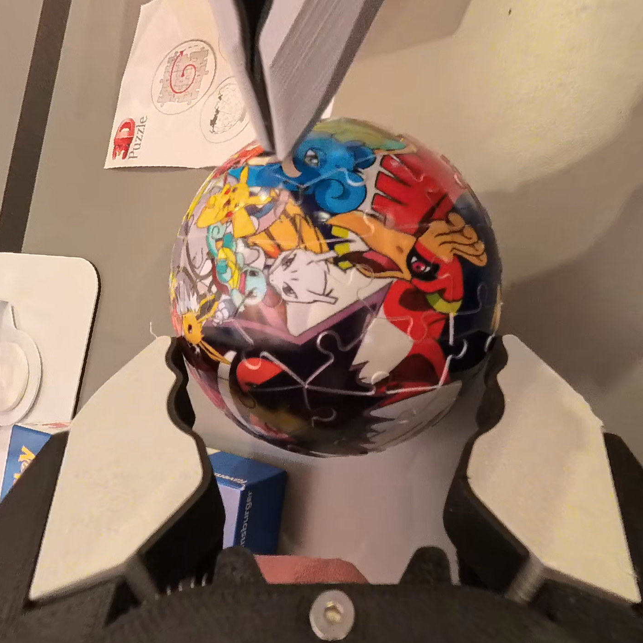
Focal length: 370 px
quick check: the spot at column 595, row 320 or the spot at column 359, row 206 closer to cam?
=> The spot at column 359, row 206.
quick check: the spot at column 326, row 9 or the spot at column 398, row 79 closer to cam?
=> The spot at column 326, row 9.
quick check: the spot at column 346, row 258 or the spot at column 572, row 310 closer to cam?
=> The spot at column 346, row 258.
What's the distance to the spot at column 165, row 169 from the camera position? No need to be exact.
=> 32 cm.
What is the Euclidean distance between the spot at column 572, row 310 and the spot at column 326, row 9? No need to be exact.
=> 17 cm.
